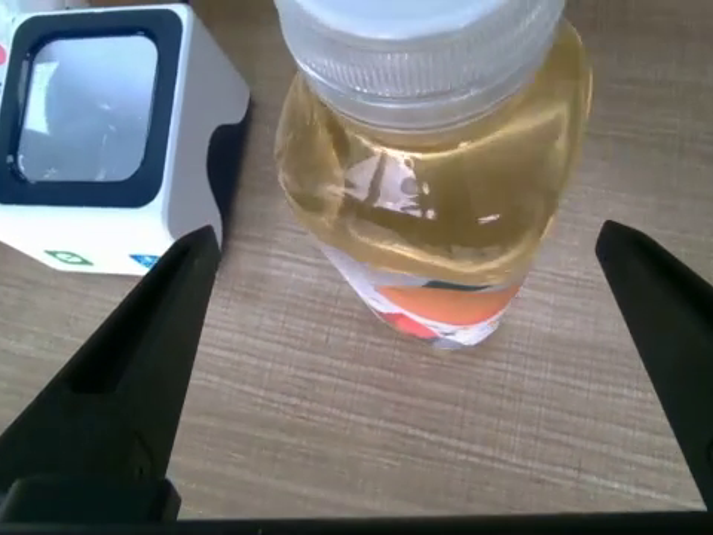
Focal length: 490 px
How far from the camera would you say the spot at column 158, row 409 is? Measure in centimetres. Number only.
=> 8.8
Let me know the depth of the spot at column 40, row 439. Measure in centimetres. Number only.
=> 7.0
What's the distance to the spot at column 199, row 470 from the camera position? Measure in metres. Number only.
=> 0.234
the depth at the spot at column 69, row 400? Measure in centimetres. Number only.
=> 7.5
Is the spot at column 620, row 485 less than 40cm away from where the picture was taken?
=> yes
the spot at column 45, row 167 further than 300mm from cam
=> no
